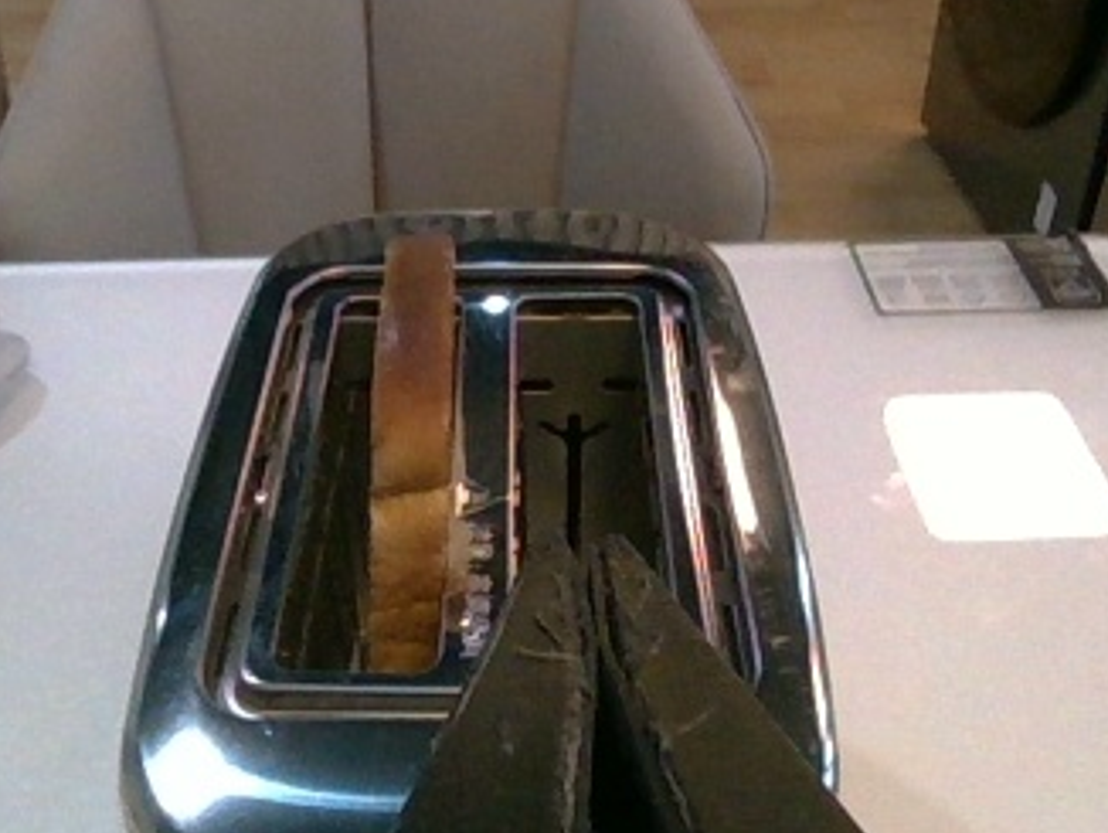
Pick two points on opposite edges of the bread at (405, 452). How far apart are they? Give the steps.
Real size: about 2.0 cm
Endpoints: (372, 451), (457, 454)
Apparent size = sqrt((457 - 372)^2 + (454 - 451)^2) = 85 px
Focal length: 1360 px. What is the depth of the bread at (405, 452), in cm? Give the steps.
Distance from the camera = focal length * real size / apparent size = 1360 * 2.0 / 85 = 32.0 cm
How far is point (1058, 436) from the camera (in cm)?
64.0
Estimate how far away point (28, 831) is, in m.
0.473
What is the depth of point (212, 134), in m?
0.896
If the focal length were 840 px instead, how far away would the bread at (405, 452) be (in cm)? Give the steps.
Distance from the camera = focal length * real size / apparent size = 840 * 2.0 / 85 = 19.8 cm
